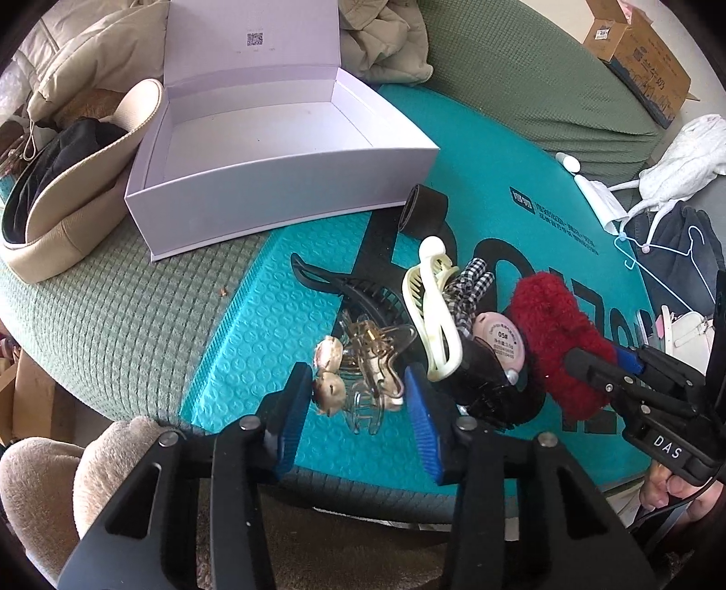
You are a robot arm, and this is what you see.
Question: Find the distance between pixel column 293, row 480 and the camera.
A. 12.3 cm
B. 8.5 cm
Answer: A.

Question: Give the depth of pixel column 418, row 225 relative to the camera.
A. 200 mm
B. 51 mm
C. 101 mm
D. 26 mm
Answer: A.

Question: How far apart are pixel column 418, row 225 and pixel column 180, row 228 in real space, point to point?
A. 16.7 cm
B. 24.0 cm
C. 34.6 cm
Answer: A.

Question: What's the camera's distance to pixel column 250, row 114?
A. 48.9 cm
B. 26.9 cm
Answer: B.

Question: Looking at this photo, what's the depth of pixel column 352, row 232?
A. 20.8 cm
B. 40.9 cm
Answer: A.

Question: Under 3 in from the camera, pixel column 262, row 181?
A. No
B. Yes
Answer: A.

